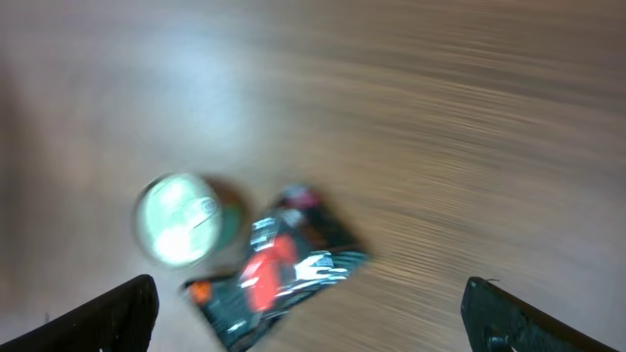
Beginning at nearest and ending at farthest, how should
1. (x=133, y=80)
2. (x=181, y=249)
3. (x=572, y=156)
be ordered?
(x=572, y=156), (x=181, y=249), (x=133, y=80)

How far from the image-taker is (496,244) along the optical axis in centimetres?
22.1

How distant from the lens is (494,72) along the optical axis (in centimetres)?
21.4

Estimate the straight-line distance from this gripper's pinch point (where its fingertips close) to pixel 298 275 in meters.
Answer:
0.149

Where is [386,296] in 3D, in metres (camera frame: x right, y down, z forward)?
(0.059, 0.093, 0.243)

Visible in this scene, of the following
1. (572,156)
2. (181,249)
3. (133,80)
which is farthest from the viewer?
(133,80)

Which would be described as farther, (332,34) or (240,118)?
(240,118)

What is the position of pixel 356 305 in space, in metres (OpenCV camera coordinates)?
(0.037, 0.103, 0.249)

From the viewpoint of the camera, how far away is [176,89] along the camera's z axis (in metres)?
0.275

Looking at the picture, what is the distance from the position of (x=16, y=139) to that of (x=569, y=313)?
510 mm

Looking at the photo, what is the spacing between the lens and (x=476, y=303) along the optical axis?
3.42 inches

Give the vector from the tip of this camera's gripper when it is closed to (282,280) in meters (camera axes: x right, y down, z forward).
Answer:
(-0.021, 0.045, 0.147)

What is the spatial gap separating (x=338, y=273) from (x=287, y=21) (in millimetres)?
198

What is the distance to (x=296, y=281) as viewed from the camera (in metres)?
0.239

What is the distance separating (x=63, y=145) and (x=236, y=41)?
0.207 m

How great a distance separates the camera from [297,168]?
0.252m

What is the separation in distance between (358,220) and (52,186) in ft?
1.010

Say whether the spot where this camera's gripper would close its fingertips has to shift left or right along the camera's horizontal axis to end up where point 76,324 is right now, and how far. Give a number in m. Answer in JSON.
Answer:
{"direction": "left", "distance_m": 0.047}

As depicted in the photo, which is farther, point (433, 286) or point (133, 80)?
point (133, 80)

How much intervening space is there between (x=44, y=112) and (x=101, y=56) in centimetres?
8.9

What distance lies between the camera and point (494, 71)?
21.4cm

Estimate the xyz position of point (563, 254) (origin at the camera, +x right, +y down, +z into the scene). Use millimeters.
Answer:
(171, 54, 211)

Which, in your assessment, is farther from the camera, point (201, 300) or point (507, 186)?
point (201, 300)

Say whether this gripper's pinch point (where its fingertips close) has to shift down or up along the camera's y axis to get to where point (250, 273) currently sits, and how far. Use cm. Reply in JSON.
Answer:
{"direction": "down", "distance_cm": 4.2}

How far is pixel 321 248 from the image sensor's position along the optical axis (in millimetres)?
235

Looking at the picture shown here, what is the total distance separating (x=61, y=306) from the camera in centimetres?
32.6

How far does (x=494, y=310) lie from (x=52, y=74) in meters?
0.399
